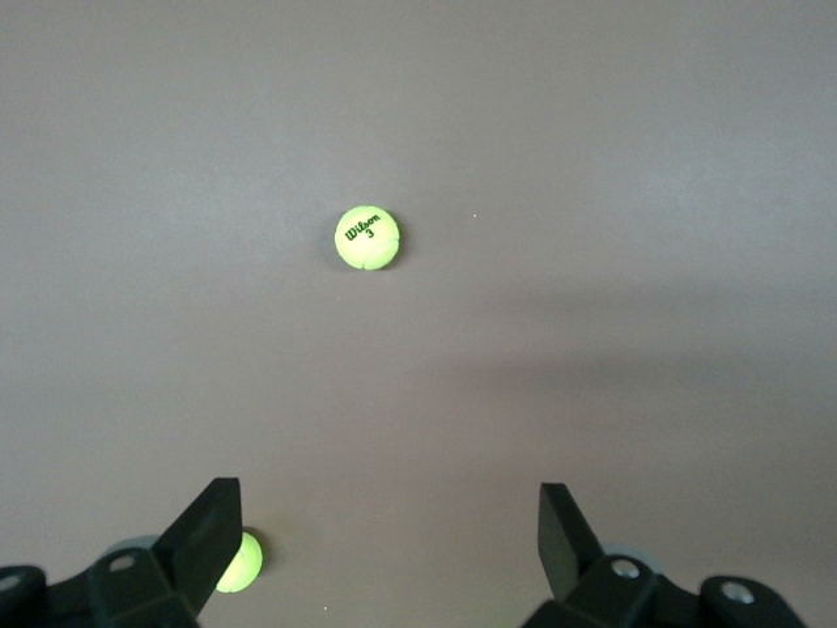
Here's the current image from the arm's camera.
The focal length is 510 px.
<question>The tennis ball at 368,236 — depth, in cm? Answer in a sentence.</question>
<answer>From the viewpoint of this photo, the tennis ball at 368,236 is 52.3 centimetres away.</answer>
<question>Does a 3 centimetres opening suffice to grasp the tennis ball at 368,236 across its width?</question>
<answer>no</answer>
